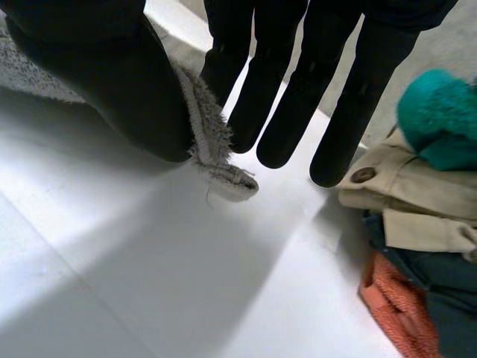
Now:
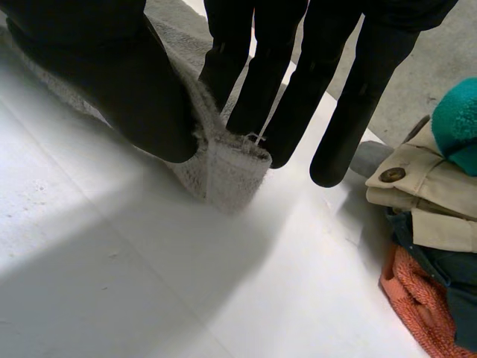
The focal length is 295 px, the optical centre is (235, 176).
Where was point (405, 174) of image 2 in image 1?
[376, 173]
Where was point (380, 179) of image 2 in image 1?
[351, 180]
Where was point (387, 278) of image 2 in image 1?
[366, 286]
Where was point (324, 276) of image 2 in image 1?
[295, 286]
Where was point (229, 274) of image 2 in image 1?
[183, 288]
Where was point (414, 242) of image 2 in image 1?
[388, 244]
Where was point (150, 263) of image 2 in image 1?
[89, 278]
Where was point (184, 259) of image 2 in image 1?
[131, 273]
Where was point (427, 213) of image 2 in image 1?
[400, 213]
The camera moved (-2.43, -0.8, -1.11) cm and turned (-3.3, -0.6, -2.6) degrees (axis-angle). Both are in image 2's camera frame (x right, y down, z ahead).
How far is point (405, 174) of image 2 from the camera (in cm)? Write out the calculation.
Match in image 1: (376, 173)
Lens distortion: small
With the camera's turn undone = (376, 173) rotated by (3.3, 0.6, 2.6) degrees = (380, 162)
Parallax in x = 380 − 405 = -25 px
Pixels from centre = 380 − 235 = 145 px
Depth = (focal length × move right − pixels from centre × move ahead) ÷ parallax = (295 × (-2.43) − 145 × (-1.11)) ÷ (-25) = (-716.85 − (-160.95)) ÷ (-25) = -555.9 ÷ (-25) = 22.2 cm
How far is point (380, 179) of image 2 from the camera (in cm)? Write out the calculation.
Match in image 1: (351, 180)
Lens distortion: small
With the camera's turn undone = (351, 180) rotated by (3.3, 0.6, 2.6) degrees = (355, 168)
Parallax in x = 355 − 380 = -25 px
Pixels from centre = 355 − 235 = 120 px
Depth = (focal length × move right − pixels from centre × move ahead) ÷ parallax = (295 × (-2.43) − 120 × (-1.11)) ÷ (-25) = (-716.85 − (-133.2)) ÷ (-25) = -583.65 ÷ (-25) = 23.3 cm
